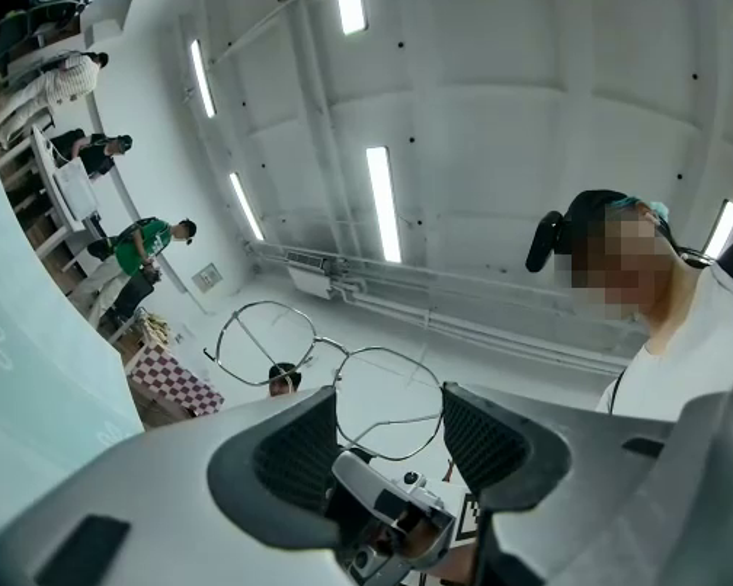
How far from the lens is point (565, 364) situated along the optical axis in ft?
7.512

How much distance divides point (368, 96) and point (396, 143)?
0.657 m

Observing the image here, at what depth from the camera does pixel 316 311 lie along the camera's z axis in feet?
12.572

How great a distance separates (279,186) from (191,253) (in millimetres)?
2103

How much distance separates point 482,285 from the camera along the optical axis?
2907mm

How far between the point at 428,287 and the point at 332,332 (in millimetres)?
1678

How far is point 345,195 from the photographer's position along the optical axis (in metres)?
2.951

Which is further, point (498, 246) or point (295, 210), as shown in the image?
point (295, 210)

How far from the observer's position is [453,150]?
2.039 meters

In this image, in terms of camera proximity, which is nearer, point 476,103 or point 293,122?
point 476,103

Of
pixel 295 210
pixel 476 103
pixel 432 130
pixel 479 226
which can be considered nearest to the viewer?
pixel 476 103

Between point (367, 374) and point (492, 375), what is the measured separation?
67.61 inches

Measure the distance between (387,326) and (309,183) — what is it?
2.542 meters

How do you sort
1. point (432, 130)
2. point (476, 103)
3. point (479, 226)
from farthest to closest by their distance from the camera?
point (479, 226), point (432, 130), point (476, 103)

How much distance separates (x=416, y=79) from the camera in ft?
5.510

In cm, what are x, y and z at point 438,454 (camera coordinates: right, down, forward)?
(79.1, 187.6, 214.1)

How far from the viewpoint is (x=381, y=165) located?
1.732 metres

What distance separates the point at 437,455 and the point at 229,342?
3579 mm

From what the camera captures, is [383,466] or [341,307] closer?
[383,466]

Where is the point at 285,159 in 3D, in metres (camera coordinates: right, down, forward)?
(-1.288, -2.061, 2.998)

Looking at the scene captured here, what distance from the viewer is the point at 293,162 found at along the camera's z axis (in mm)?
2975

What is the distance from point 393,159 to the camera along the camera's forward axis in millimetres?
2423

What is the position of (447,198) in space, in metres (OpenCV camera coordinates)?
(0.982, -1.164, 2.439)
